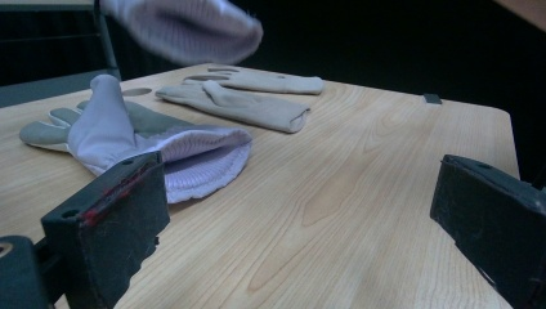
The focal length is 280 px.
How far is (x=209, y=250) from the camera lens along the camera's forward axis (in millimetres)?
172

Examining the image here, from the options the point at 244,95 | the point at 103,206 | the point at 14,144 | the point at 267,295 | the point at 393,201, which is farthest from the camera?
the point at 244,95

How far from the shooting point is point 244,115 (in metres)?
0.354

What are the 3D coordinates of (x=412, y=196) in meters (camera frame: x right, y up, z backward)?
(0.110, -0.033, -0.220)

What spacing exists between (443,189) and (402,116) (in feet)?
1.035

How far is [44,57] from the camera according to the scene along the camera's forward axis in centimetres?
134.4

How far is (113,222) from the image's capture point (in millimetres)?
65

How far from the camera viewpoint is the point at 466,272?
15.8cm

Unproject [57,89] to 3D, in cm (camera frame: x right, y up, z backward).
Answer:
(-109.6, 33.2, -140.7)

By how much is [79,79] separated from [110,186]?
69.74 inches

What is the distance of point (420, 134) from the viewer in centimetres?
32.1

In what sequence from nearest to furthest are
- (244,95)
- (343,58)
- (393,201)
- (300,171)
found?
(393,201), (300,171), (244,95), (343,58)

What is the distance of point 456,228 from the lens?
8.2 centimetres

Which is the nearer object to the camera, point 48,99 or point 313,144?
point 313,144

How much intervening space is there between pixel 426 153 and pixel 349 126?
0.092m

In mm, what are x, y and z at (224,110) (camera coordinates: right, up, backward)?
(-64, 59, -367)

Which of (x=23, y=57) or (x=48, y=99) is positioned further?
(x=23, y=57)

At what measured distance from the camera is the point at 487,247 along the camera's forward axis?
0.072 metres

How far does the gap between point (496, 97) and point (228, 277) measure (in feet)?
1.778

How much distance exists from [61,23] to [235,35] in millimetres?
1552

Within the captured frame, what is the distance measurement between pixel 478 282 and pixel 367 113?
25.9 centimetres

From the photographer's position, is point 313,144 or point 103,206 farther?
point 313,144

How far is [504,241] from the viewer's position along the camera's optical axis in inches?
2.66
